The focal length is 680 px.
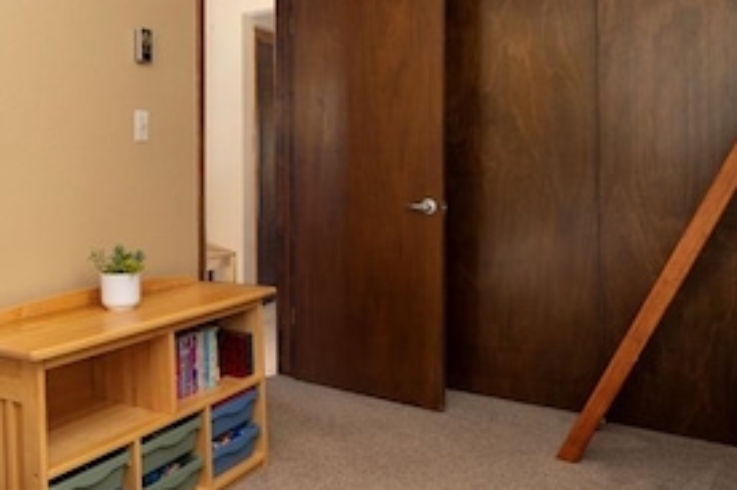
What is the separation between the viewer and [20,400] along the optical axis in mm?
1605

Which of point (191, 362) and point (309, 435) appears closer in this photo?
point (191, 362)

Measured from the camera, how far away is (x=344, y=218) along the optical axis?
3284mm

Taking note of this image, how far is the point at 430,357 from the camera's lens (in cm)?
315

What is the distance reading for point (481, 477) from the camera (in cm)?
254

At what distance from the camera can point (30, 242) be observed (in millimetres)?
1927

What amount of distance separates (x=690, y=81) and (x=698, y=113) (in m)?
0.13

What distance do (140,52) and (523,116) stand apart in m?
1.74

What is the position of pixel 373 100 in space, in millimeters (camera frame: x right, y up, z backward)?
(-3, 673, -3147)

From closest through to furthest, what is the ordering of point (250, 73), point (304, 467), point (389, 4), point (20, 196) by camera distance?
point (20, 196)
point (304, 467)
point (389, 4)
point (250, 73)

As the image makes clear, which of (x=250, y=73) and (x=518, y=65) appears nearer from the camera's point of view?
(x=518, y=65)

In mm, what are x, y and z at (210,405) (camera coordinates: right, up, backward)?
(-533, -517, -2224)

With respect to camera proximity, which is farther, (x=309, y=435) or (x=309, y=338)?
(x=309, y=338)

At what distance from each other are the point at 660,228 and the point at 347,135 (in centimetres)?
132

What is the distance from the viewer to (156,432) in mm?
2033

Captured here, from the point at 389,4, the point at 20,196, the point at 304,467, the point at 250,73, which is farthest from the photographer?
the point at 250,73

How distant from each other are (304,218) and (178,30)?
1208 mm

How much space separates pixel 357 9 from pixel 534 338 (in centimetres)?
168

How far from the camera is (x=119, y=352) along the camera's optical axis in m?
2.11

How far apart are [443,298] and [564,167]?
768 millimetres

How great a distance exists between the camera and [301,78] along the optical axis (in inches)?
131

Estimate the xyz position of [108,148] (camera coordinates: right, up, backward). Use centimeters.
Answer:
(-91, 33, -221)

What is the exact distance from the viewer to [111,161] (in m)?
2.23
